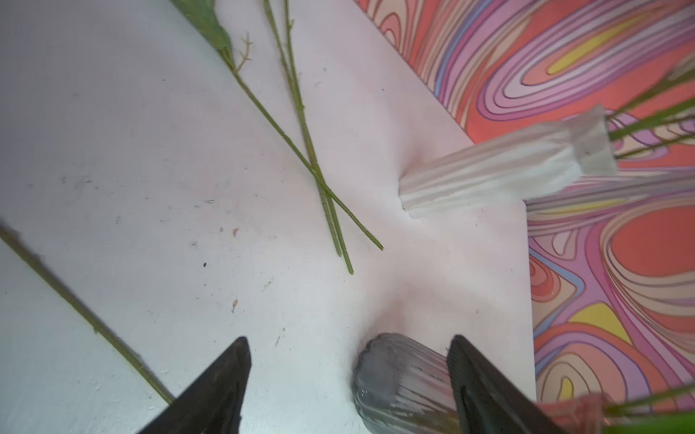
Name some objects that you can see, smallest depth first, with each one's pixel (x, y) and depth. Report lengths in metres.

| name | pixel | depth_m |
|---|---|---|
| clear glass vase | [401, 385] | 0.248 |
| white ribbed vase | [544, 158] | 0.254 |

